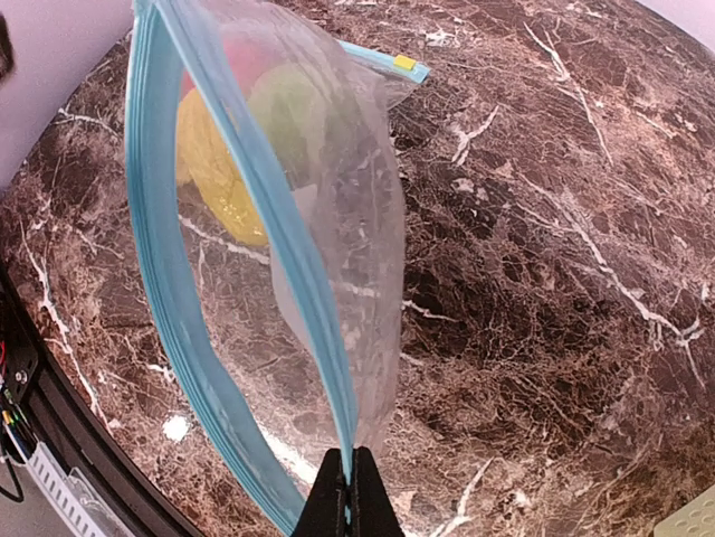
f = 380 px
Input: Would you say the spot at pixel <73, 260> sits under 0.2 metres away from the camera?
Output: nope
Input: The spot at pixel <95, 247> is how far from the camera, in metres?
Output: around 0.308 metres
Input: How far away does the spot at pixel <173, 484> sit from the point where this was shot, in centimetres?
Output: around 24.3 centimetres
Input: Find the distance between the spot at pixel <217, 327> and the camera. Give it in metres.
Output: around 0.269 metres
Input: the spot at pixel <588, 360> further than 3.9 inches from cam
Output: yep
